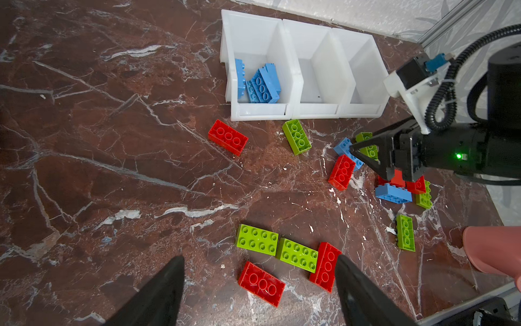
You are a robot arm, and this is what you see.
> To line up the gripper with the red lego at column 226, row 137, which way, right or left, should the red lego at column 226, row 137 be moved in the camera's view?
right
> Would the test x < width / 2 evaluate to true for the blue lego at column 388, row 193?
no
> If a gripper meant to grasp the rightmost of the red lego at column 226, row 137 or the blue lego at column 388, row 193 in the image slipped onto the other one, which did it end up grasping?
the red lego
